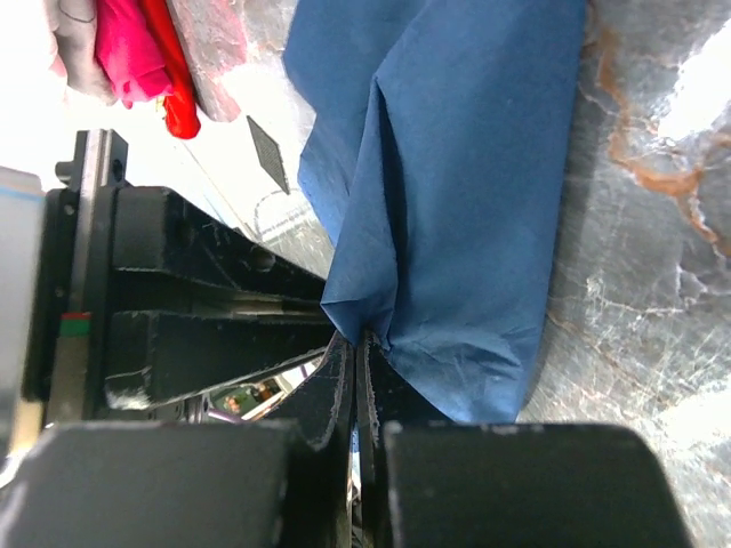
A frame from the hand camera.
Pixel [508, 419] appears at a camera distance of 14.5 cm.
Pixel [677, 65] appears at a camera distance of 6.5 cm.
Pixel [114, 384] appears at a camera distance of 10.0 cm.
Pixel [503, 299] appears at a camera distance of 11.5 cm.
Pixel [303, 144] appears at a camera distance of 20.8 cm.
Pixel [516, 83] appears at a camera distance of 8.3 cm.
